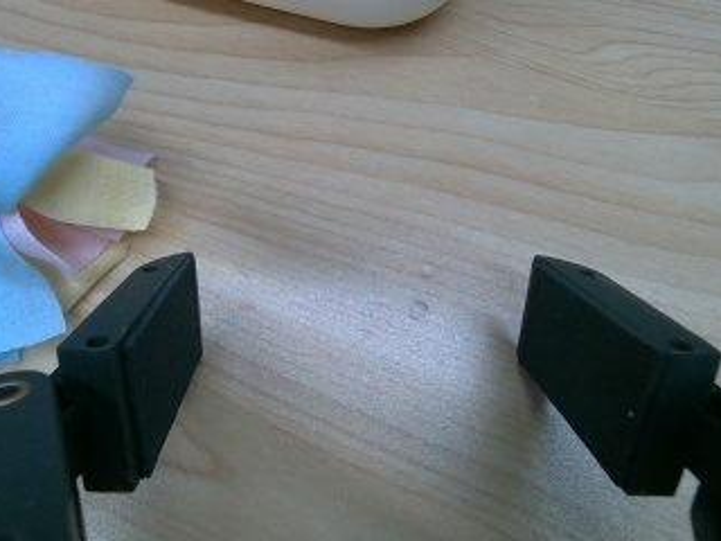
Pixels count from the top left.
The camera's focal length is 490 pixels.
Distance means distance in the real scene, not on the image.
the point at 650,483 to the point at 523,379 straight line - 0.035 metres
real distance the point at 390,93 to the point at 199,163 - 0.058 metres
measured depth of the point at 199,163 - 0.125 metres
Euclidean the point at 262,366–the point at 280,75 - 0.088 metres
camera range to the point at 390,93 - 0.142 metres
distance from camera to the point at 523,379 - 0.103 metres
